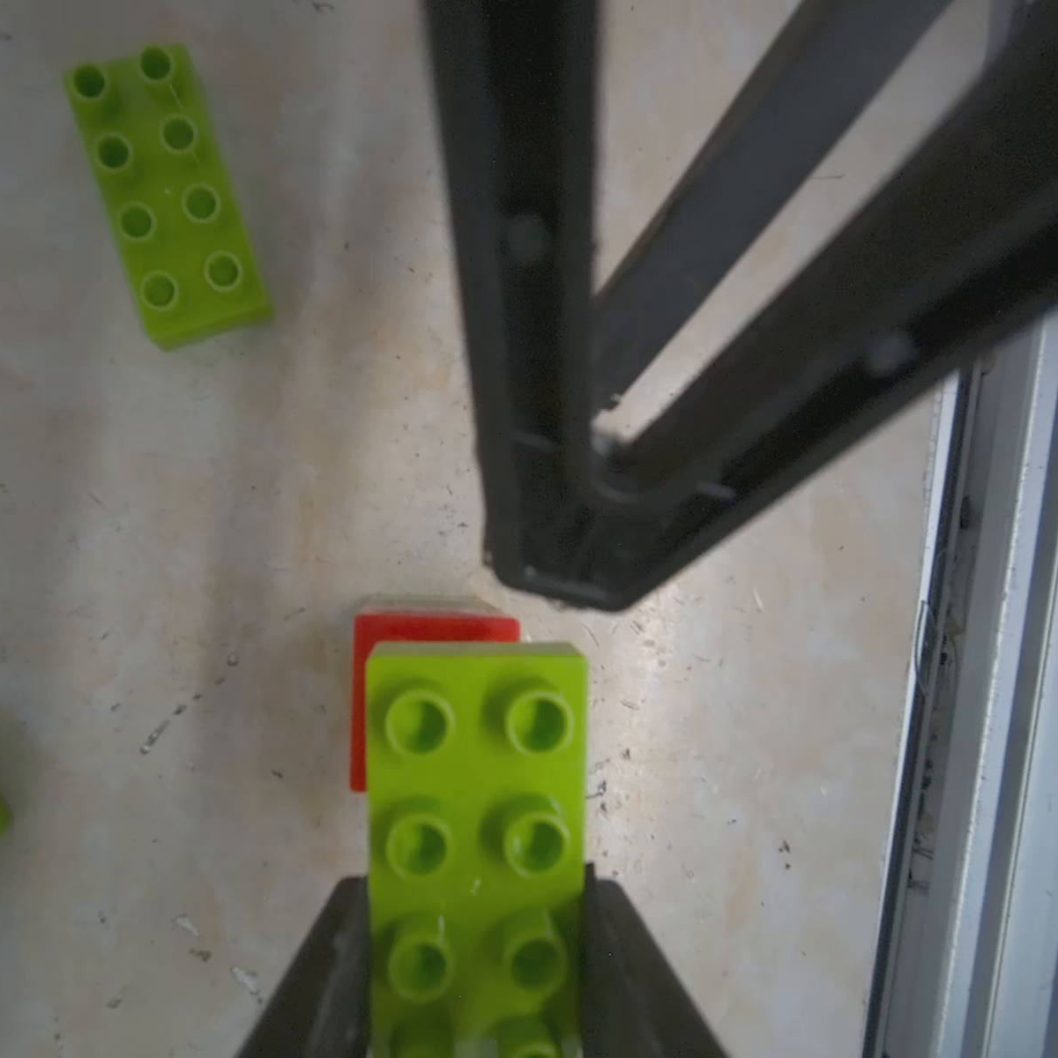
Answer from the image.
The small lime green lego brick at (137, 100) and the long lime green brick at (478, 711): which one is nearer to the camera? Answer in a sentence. Comparing how far the small lime green lego brick at (137, 100) and the long lime green brick at (478, 711) are from the camera, the nearer is the long lime green brick.
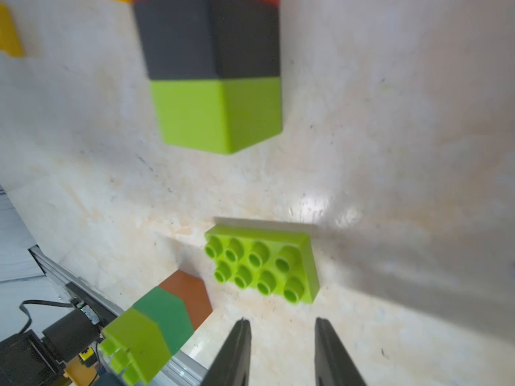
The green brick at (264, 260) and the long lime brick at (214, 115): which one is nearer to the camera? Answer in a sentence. Comparing how far the green brick at (264, 260) and the long lime brick at (214, 115) are from the camera, the nearer is the long lime brick.
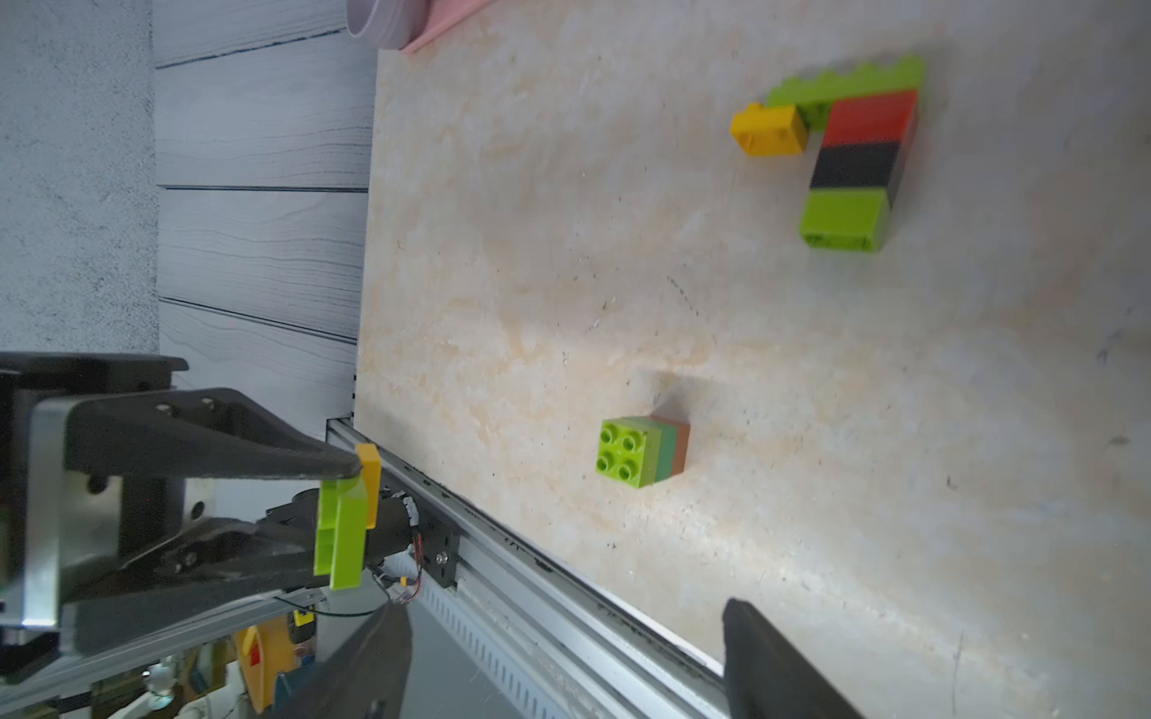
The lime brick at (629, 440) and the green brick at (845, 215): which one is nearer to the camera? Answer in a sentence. Comparing how far the lime brick at (629, 440) and the green brick at (845, 215) are from the camera, the nearer is the green brick.
